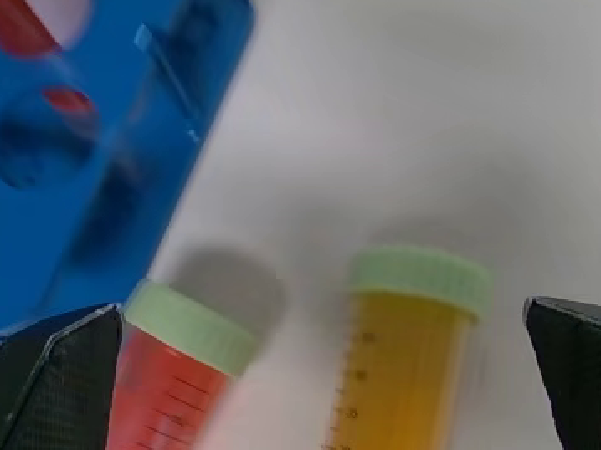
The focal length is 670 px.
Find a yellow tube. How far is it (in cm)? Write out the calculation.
Position in the image: (390, 414)
Edge pixels: (334, 413), (450, 433)
Apparent span = √((450 - 334)² + (433 - 413)²) = 118 px
True span ≈ 2.7 cm
Depth = focal length × true span / apparent span = 670 × 2.7 / 118 = 15.3 cm
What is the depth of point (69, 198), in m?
0.15
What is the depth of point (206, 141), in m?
0.19
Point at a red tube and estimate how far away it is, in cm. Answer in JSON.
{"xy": [158, 407], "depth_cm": 16.0}
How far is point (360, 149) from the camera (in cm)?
18.7
